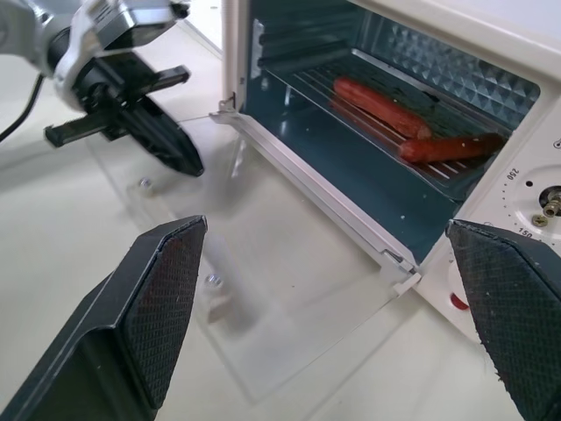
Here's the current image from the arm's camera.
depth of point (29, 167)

32.9 centimetres

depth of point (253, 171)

36.4 centimetres

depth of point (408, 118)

33.2 centimetres

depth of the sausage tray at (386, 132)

34.3 centimetres

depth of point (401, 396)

22.3 centimetres

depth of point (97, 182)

32.3 centimetres

